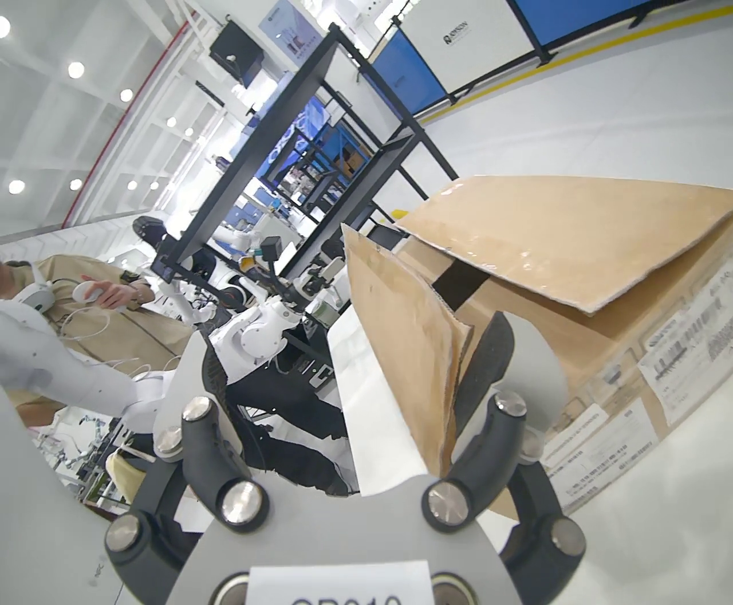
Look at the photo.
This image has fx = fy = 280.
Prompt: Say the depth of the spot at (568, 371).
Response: ~6.0 inches

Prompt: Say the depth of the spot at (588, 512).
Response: ~8.7 inches

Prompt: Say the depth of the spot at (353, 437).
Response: ~19.2 inches

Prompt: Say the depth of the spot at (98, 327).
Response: ~32.4 inches

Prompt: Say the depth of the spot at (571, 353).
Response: ~6.1 inches

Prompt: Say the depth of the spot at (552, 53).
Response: ~76.8 inches

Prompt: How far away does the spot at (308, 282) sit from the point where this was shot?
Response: ~20.8 inches

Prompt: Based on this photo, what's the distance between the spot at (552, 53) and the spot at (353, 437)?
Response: ~121.8 inches

